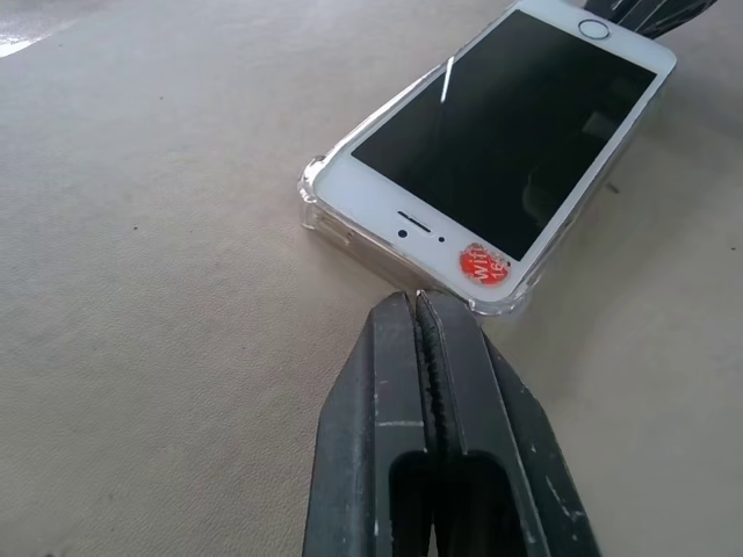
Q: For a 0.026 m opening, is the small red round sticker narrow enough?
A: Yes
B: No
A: A
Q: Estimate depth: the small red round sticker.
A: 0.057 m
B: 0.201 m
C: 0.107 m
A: C
